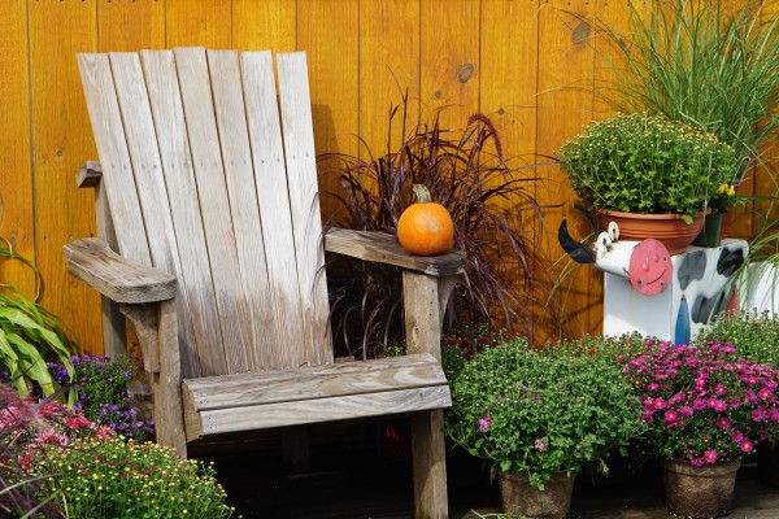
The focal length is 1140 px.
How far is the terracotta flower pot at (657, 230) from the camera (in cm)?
343.4
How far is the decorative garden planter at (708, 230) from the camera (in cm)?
357.2
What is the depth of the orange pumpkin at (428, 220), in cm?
288.3
